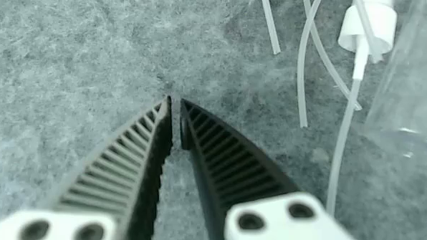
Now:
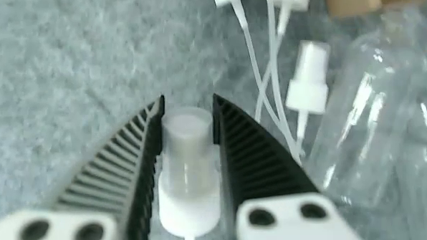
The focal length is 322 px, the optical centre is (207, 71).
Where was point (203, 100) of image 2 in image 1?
[233, 23]
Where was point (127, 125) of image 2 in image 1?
on the gripper
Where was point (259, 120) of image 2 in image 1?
[302, 57]
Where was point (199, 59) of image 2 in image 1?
out of view
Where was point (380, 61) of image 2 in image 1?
out of view
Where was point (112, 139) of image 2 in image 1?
on the gripper
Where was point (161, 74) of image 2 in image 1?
out of view
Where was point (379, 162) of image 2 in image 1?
out of view
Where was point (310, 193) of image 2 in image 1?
on the gripper
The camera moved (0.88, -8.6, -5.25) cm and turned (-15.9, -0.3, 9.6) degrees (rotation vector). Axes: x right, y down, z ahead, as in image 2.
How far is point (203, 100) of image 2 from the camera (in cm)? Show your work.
In image 1: (233, 23)
Lens distortion: small
Corrected for the turn = (233, 23) rotated by (15.9, 0.3, -9.6) degrees = (220, -79)
Disparity in y = -79 − 100 = -179 px
Pixels from centre = -79 − 71 = -150 px
Depth = (focal length × move down − pixels from centre × move ahead) / disparity = (322 × (-8.6) − (-150) × (-5.25)) / (-179) = (-2769.2 − 787.5) / (-179) = -3556.7 / (-179) = 19.9 cm
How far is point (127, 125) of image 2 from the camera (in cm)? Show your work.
In image 1: it moves with the camera, so can't triangulate
Depth by eye ≈ 11.3 cm
